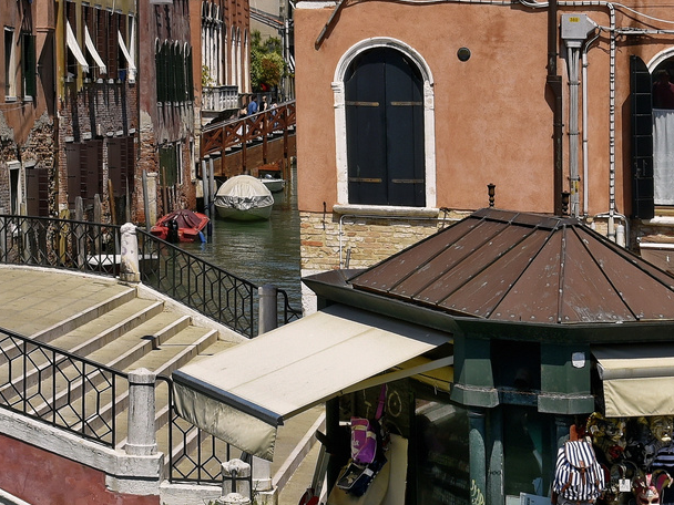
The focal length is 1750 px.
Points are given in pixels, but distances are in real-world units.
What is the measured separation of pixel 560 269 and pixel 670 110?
8.88 metres

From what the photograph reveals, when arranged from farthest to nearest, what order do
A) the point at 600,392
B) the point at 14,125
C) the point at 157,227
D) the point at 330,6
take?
the point at 157,227 > the point at 14,125 > the point at 330,6 > the point at 600,392

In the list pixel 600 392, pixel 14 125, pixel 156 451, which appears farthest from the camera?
pixel 14 125

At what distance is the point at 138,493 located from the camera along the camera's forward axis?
1468 cm

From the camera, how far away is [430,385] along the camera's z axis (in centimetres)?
1045

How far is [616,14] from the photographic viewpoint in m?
18.0

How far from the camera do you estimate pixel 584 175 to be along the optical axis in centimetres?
1815

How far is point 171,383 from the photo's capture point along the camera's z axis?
420 inches

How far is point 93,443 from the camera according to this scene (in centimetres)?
1476

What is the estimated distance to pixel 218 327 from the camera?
21761 mm

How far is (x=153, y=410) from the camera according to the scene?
48.7 feet

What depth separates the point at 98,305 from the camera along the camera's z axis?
21158 mm

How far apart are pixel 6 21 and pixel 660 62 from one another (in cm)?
1759

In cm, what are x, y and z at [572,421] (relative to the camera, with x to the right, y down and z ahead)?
(126, 91, 949)

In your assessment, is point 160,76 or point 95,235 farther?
point 160,76

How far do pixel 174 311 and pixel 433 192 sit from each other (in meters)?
5.08

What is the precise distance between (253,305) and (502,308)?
490 inches

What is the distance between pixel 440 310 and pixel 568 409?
932mm

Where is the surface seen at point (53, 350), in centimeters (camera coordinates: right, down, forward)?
(-242, 83, 1482)

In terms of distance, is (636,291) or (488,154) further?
(488,154)

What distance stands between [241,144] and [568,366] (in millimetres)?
47748

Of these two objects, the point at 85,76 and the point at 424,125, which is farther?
the point at 85,76

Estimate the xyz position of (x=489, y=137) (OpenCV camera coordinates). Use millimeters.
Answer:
(1556, -1171, 18240)
